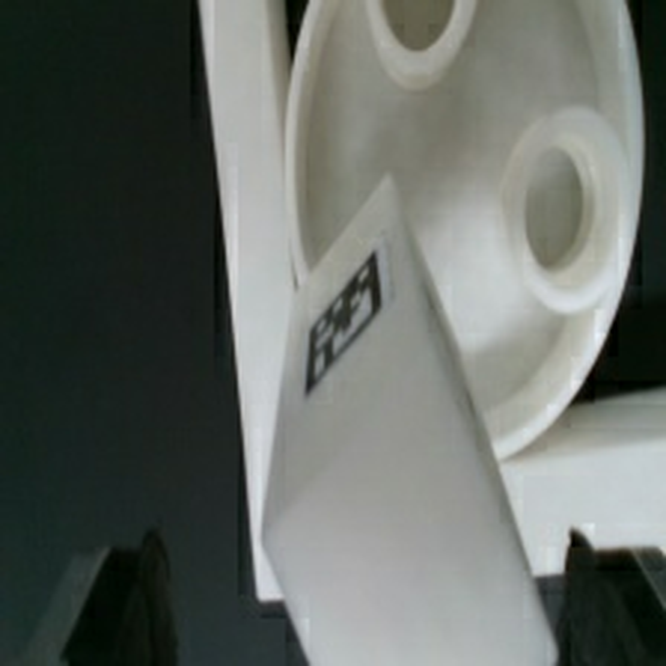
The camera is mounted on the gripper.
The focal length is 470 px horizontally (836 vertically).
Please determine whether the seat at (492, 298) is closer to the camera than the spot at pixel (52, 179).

yes

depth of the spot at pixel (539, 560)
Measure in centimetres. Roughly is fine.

14 centimetres

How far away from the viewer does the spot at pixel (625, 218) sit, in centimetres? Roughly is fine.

13 centimetres

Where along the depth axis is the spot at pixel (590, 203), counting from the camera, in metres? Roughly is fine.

0.15 metres

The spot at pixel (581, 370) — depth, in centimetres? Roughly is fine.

14 centimetres

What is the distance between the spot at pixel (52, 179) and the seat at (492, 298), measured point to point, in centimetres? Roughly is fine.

17 centimetres

